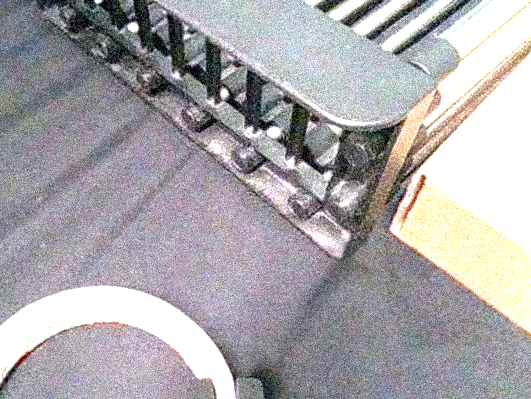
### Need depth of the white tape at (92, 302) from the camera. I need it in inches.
The camera depth at the white tape at (92, 302) is 7.5 inches.

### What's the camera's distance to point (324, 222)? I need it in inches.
Relative to the camera, point (324, 222) sits at a depth of 8.6 inches.

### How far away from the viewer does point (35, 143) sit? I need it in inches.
Point (35, 143) has a depth from the camera of 9.5 inches.

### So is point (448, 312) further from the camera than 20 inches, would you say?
no

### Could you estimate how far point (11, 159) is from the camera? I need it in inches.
In camera coordinates, point (11, 159) has a depth of 9.3 inches.

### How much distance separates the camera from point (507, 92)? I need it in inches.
Along the camera's viewing axis, point (507, 92) is 8.5 inches out.

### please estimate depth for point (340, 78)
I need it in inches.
From where the picture was taken, point (340, 78) is about 5.8 inches away.

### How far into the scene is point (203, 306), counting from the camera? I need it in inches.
Point (203, 306) sits 7.9 inches from the camera.

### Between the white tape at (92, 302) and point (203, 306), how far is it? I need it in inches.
The estimated distance from the white tape at (92, 302) to point (203, 306) is 1.6 inches.

